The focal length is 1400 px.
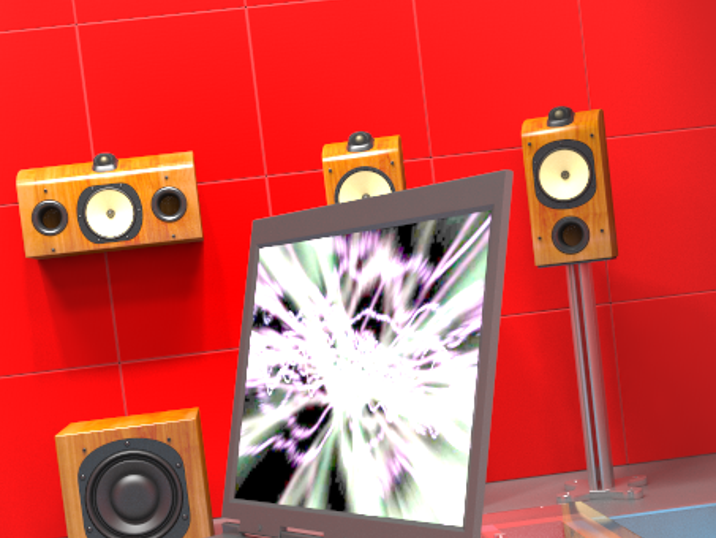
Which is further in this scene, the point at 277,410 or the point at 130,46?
the point at 130,46

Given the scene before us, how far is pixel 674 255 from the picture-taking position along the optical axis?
14.2 feet

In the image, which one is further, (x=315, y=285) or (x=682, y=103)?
(x=682, y=103)

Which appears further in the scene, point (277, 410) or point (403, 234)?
point (277, 410)

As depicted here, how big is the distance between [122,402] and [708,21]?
6.94 ft

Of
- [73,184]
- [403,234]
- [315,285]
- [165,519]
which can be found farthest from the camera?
[73,184]

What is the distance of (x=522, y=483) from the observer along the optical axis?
4172mm

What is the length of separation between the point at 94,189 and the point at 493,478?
4.83 ft

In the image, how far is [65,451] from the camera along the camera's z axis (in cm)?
353

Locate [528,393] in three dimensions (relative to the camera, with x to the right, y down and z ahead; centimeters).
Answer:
(52, 38, 427)

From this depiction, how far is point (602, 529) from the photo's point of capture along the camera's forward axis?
3.68 ft

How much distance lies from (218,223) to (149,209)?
30 centimetres

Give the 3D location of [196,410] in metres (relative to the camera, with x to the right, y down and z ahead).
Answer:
(-0.44, 0.39, 3.81)

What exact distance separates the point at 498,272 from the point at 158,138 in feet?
10.9

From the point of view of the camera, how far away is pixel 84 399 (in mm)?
4145

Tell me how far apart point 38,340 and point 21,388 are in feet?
0.49

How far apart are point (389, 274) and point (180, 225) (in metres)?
2.94

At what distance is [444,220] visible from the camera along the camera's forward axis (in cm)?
101

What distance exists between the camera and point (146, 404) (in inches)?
164

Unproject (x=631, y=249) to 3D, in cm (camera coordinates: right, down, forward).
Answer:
(84, -6, 430)

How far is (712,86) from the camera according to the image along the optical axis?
433cm

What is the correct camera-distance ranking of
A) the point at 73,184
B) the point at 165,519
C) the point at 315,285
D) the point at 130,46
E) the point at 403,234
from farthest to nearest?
the point at 130,46 → the point at 73,184 → the point at 165,519 → the point at 315,285 → the point at 403,234

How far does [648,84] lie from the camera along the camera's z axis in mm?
4316
